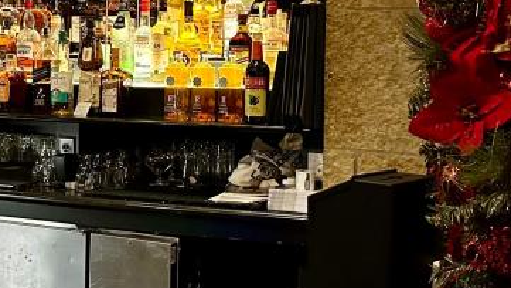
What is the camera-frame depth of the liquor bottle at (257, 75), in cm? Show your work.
Edge pixels: (256, 38), (256, 122)
Actual size across the view ≈ 29.2 cm
Size in pixels = 122 − 38 = 84 px
Focal length ≈ 920 px
Depth = focal length × actual size / size in pixels = 920 × 29.2 / 84 = 319.8 cm
